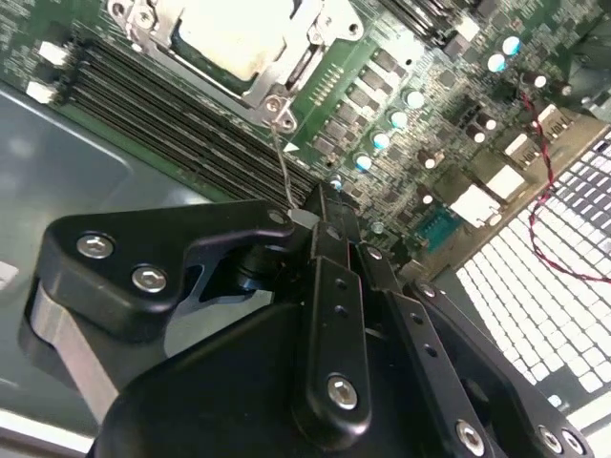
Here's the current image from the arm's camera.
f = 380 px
Input: Which is the closer of the two, the spot at pixel (389, 189) or the cpu cover at (304, 59)?
a: the spot at pixel (389, 189)
b: the cpu cover at (304, 59)
Output: b
Input: From the camera's point of view, is the locking lever at (284, 162) more than 9 cm away?
a: No
b: Yes
Output: b
Input: How far does the spot at pixel (463, 98) lie from the point of view of this shot?
a: 13.4 cm
b: 9.2 cm
c: 6.3 cm
d: 19.7 cm
Output: d
Input: Find the distance between the spot at pixel (153, 193) and the cpu cover at (304, 59).
a: 6.3 cm
b: 10.4 cm
c: 3.8 cm
Output: b
